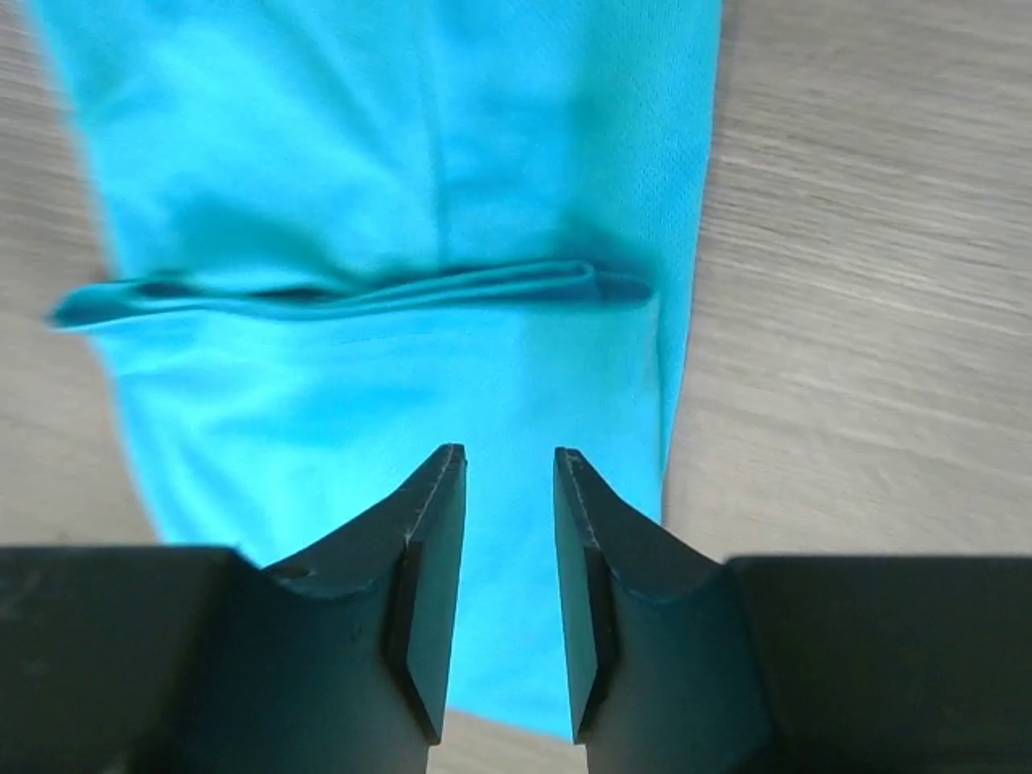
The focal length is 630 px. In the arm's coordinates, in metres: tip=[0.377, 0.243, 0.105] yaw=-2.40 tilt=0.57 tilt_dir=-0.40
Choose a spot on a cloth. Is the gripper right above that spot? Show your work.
Cloth: pixel (403, 221)
Where the gripper would land: (567, 364)
Gap right in the picture: about -0.058 m
Gap up in the picture: about 0.046 m
Picture right, in the arm's axes = (cos(yaw), sin(yaw)) = (cos(-2.40), sin(-2.40)) = (-0.737, -0.675)
Picture up, in the arm's axes = (-sin(yaw), cos(yaw)) = (0.675, -0.737)
Move = gap right * picture right + gap up * picture up = -0.058 * (-0.737, -0.675) + 0.046 * (0.675, -0.737) = (0.074, 0.005) m
New position = tip + move = (0.377, 0.243) + (0.074, 0.005) = (0.451, 0.248) m
Distance to move = sqrt(0.074^2 + 0.005^2) = 0.074 m
Lined up (within 0.02 m)? 0.074 >= 0.02, so no
